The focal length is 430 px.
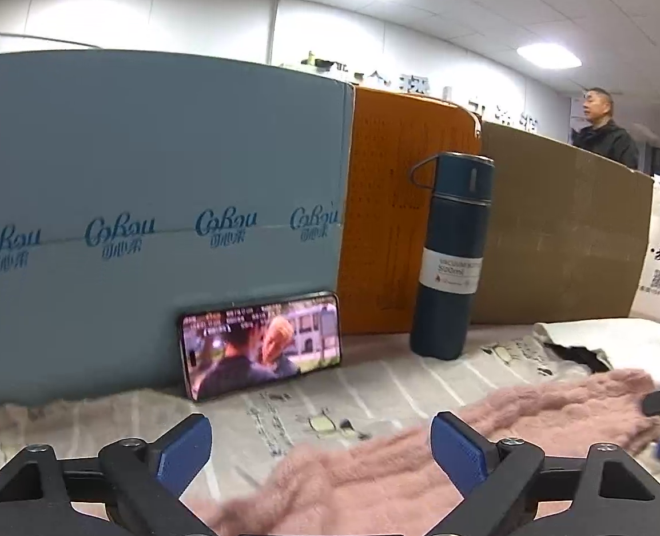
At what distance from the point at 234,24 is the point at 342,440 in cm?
406.0

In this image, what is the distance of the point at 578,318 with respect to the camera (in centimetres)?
61.9

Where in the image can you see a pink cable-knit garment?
(521,431)

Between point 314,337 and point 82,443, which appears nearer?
point 82,443

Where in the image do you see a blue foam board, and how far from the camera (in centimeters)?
(92, 208), 26.3 centimeters

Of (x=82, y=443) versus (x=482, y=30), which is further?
(x=482, y=30)

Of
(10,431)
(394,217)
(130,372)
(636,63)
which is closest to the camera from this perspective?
(10,431)

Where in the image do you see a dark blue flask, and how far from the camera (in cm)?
(449, 260), 42.4 cm

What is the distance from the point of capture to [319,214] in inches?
15.08

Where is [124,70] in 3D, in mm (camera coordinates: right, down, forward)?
(-143, -145, 255)

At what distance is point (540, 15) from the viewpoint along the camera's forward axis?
3.014 m

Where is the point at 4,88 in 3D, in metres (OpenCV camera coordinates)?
(-0.214, -0.128, 0.205)

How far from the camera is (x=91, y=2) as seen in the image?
2832mm

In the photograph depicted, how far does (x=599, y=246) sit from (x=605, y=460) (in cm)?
64.1

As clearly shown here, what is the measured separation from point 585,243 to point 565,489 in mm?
618

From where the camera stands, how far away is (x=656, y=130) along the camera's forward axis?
4798mm

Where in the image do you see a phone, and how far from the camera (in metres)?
(261, 342), 0.350 metres

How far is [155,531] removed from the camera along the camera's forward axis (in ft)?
0.186

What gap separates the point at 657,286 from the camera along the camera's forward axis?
0.711 metres

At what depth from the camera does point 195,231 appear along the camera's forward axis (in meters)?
0.314
